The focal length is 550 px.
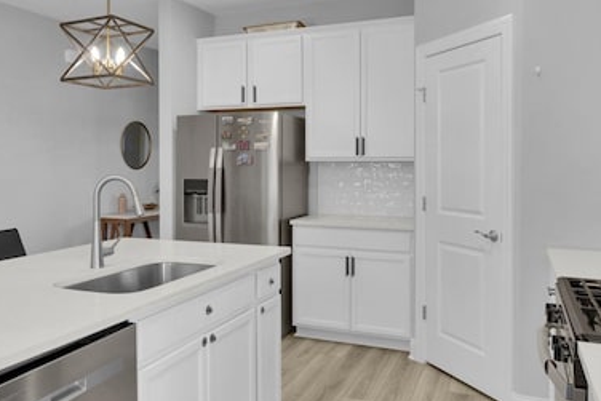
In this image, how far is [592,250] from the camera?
2843 mm

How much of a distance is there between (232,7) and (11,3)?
1879 mm

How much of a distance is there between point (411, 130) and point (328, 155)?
2.18 feet

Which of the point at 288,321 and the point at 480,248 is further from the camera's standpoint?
the point at 288,321

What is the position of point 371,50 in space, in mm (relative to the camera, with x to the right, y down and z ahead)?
(522, -1123, 4130)

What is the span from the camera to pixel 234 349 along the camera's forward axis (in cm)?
228

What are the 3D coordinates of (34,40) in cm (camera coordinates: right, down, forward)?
(-239, -143, 469)

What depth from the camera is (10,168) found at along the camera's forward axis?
448cm

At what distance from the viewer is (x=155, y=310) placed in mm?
1754

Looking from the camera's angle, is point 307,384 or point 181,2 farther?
point 181,2

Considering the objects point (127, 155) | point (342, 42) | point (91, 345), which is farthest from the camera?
point (127, 155)

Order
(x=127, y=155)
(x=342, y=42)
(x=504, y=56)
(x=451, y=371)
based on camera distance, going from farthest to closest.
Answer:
(x=127, y=155), (x=342, y=42), (x=451, y=371), (x=504, y=56)

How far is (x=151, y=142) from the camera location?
21.1 ft

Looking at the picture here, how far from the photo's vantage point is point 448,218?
3481 millimetres

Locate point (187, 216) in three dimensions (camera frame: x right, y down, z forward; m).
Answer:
(-0.92, 0.13, 4.44)

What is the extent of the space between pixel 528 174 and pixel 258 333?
5.17ft

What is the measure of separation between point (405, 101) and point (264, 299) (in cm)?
211

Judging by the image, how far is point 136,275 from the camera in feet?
7.73

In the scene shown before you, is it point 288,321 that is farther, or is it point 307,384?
point 288,321

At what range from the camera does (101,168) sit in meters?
5.60

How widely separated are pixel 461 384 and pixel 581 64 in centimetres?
190

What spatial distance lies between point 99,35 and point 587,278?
7.33ft

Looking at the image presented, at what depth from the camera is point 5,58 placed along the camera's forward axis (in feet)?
14.4
